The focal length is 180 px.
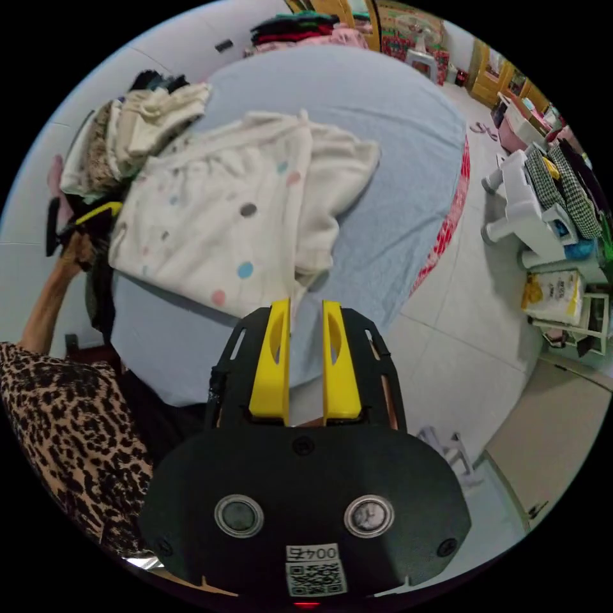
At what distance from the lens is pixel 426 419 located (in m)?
0.972

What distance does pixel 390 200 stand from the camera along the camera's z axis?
17.7 centimetres

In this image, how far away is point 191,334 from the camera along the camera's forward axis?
9.39 inches

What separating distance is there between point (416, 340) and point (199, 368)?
1091mm

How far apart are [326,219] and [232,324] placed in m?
0.172

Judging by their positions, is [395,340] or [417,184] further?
[395,340]

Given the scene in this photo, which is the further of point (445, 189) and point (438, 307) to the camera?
point (438, 307)

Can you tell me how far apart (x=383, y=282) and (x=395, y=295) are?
2.0cm

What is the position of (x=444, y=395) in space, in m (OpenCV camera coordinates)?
(0.955, 0.577, 0.936)

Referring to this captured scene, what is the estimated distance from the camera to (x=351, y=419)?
0.061 meters

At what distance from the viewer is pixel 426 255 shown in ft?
0.569

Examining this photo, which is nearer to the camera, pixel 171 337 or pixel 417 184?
pixel 417 184

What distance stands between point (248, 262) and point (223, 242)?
0.051 metres

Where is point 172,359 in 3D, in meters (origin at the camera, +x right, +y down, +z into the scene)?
(-0.242, 0.083, 0.257)

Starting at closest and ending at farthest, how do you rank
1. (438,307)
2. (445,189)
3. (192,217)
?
(445,189) < (192,217) < (438,307)

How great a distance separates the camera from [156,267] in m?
0.217

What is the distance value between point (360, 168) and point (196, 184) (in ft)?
0.830

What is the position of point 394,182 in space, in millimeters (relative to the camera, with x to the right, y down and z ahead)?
(109, -163, 173)

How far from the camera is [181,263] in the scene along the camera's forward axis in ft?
0.696

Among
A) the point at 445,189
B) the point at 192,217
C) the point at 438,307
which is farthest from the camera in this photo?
the point at 438,307

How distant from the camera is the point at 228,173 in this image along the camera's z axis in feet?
0.659

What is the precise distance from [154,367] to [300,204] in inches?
15.60

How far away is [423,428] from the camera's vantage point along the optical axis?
0.975 metres
